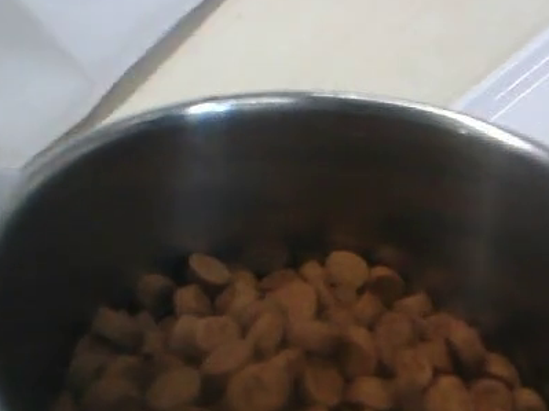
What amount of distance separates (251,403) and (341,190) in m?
0.051

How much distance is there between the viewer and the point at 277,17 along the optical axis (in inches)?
18.94

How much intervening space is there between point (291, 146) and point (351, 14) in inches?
13.68

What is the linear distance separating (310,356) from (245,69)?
1.298ft

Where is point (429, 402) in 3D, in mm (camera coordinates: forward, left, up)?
(83, -19, -24)

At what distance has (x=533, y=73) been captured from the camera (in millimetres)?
345

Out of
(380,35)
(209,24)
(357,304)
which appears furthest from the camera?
(209,24)

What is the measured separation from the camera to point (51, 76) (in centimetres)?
49.1

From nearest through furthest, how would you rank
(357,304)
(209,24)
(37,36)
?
(357,304) < (37,36) < (209,24)

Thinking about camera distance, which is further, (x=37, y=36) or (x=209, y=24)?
(x=209, y=24)

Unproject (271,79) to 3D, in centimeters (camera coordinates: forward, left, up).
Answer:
(45.4, 0.2, 8.5)

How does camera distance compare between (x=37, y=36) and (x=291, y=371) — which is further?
(x=37, y=36)

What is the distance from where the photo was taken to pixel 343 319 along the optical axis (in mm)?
107

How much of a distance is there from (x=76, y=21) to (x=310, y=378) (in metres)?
0.437

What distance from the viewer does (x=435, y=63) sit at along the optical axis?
0.386 meters

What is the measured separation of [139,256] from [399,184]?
46mm

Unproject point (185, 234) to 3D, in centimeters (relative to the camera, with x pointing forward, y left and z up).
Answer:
(12.1, 1.6, -0.5)

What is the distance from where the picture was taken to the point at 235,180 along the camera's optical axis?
12.1 cm

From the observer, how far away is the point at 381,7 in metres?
0.431

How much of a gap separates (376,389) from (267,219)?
4.8 cm

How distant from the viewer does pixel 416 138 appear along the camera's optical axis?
115 millimetres

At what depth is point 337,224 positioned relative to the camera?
0.410ft

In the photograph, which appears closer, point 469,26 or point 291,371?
point 291,371
